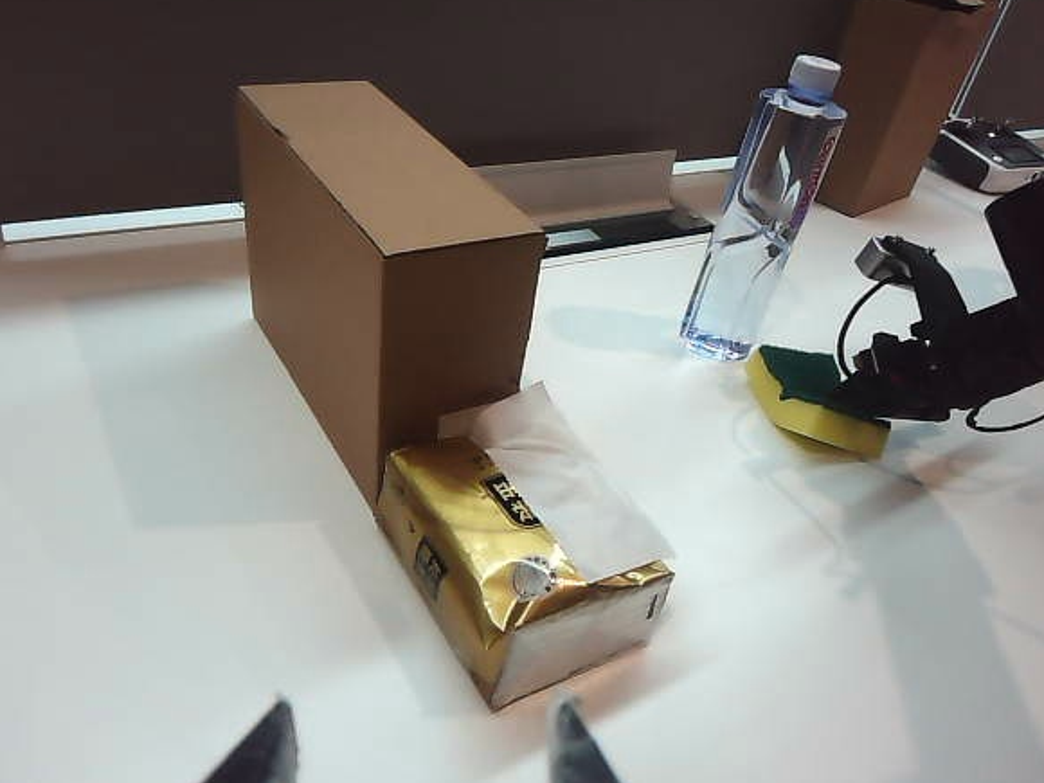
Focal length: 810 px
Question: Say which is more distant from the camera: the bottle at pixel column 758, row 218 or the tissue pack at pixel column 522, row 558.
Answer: the bottle

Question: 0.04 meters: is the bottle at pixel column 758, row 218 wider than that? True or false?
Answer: true

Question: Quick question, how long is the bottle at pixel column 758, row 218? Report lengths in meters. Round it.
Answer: 0.23 meters

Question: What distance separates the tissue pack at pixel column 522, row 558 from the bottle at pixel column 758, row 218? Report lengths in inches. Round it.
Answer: 14 inches

